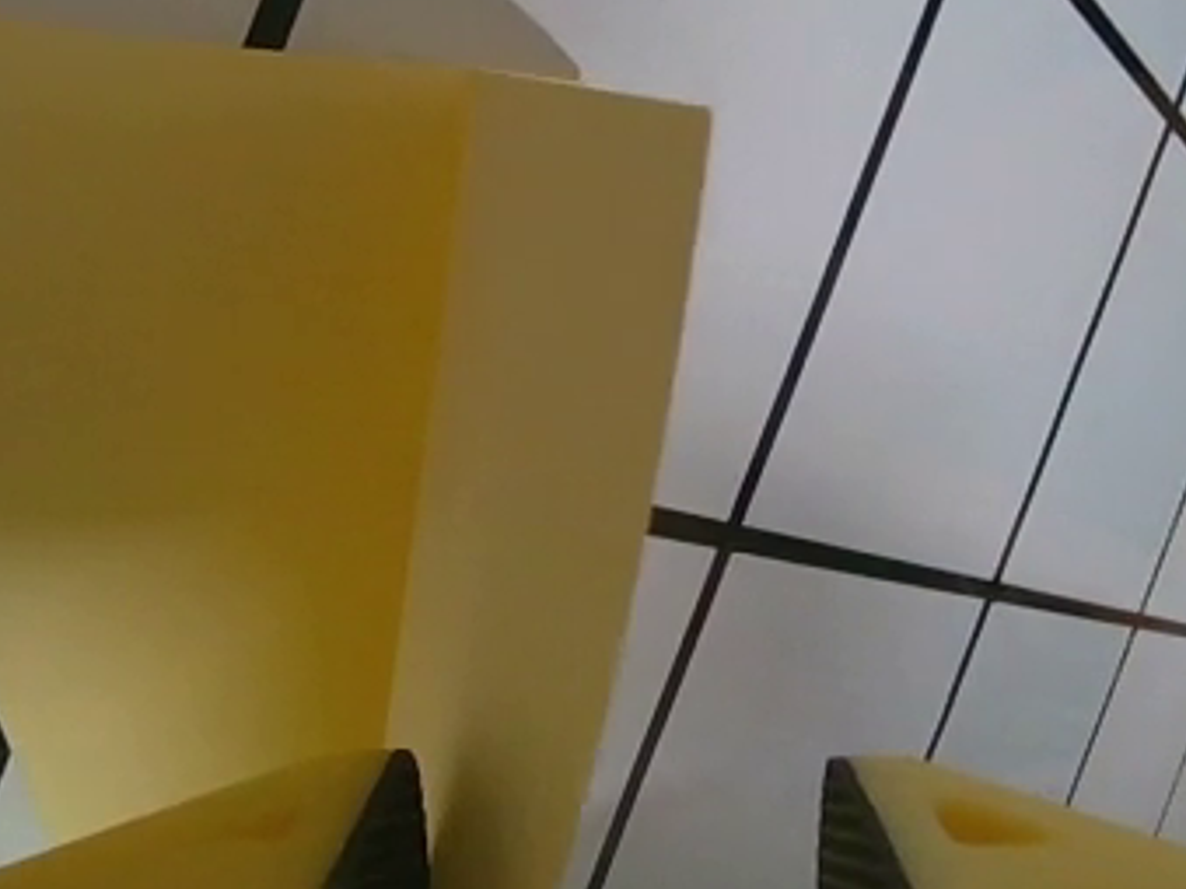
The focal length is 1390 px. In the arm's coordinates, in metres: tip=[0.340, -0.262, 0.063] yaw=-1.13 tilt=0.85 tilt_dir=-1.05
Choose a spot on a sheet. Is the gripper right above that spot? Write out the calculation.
Sheet: at (187, 372)
Going straight down, the gripper lands at: (237, 568)
Gap right in the image ~ -0.002 m
Gap up in the image ~ 0.020 m
Image right, in the arm's axes = (cos(yaw), sin(yaw)) = (cos(-1.13), sin(-1.13)) = (0.427, -0.904)
Image up, in the arm's axes = (-sin(yaw), cos(yaw)) = (0.904, 0.427)
Move = gap right * image right + gap up * image up = -0.002 * (0.427, -0.904) + 0.020 * (0.904, 0.427) = (0.017, 0.010) m
Target = tip + move = (0.340, -0.262) + (0.017, 0.010) = (0.357, -0.252) m
Length of the move = sqrt(0.017**2 + 0.010**2) = 0.01972 m
Lined up (within 0.02 m)? 0.01972 < 0.02, so yes
